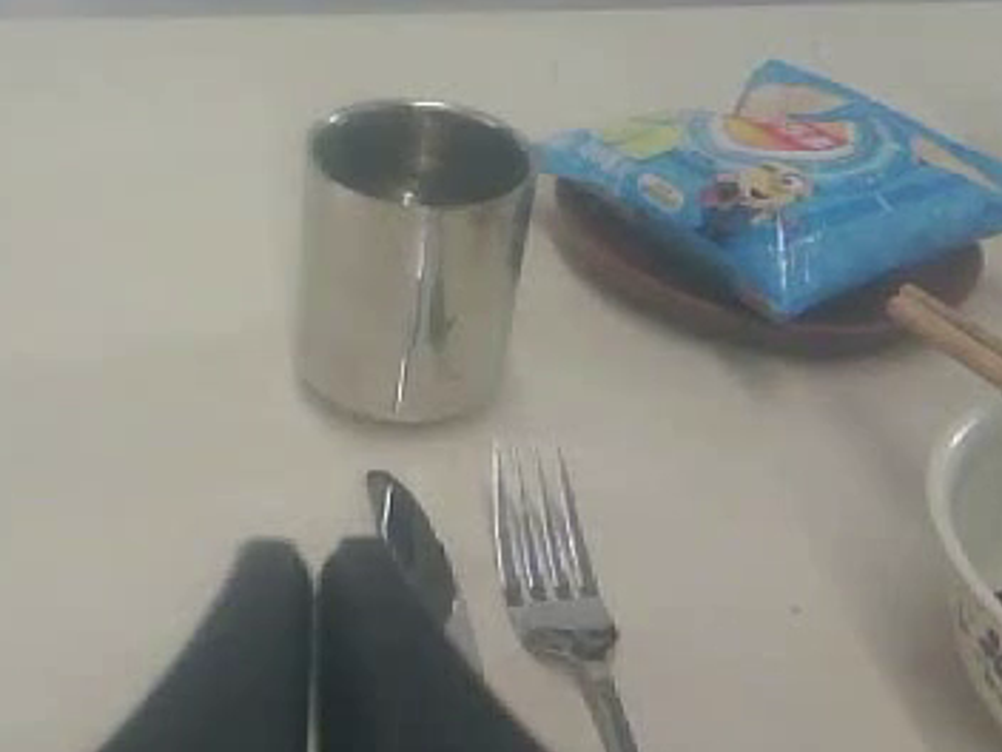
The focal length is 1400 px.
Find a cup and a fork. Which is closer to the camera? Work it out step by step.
Cup: at (417, 183), depth: about 44.0 cm
Fork: at (542, 556), depth: about 38.5 cm
Compare the depths: 38.5 < 44.0
Closer: fork
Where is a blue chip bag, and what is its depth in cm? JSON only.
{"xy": [807, 192], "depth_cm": 46.3}
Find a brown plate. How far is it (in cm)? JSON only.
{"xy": [593, 229], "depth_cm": 50.8}
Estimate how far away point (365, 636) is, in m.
0.10
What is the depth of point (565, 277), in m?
0.51
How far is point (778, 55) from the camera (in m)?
0.70
